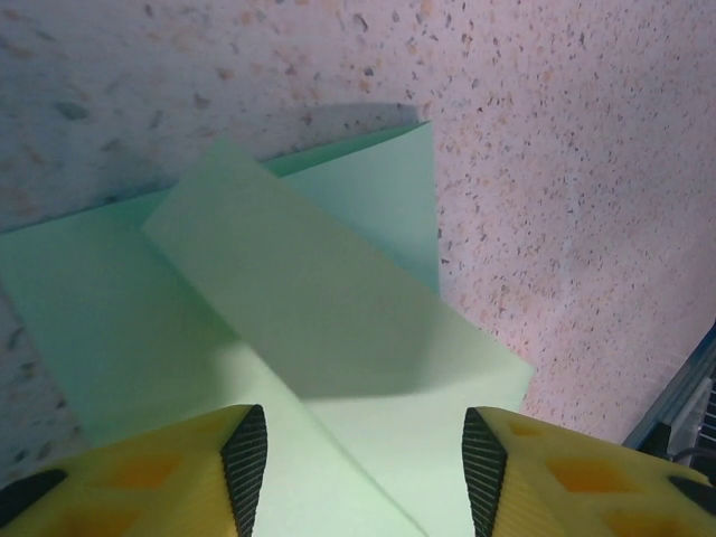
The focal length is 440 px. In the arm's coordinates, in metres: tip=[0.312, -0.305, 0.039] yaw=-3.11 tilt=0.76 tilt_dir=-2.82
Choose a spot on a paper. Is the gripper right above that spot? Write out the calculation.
Paper: pixel (140, 355)
Where the gripper would land: (295, 380)
Gap right in the image ~ -0.035 m
Gap up in the image ~ 0.018 m
Image right, in the arm's axes = (cos(yaw), sin(yaw)) = (cos(-3.11), sin(-3.11)) = (-1.000, -0.032)
Image up, in the arm's axes = (-sin(yaw), cos(yaw)) = (0.032, -1.000)
Move = gap right * image right + gap up * image up = -0.035 * (-1.000, -0.032) + 0.018 * (0.032, -1.000) = (0.036, -0.017) m
New position = tip + move = (0.312, -0.305) + (0.036, -0.017) = (0.348, -0.322) m
Distance to move = sqrt(0.036**2 + (-0.017)**2) = 0.040 m
Lined up (within 0.02 m)? 0.040 >= 0.02, so no
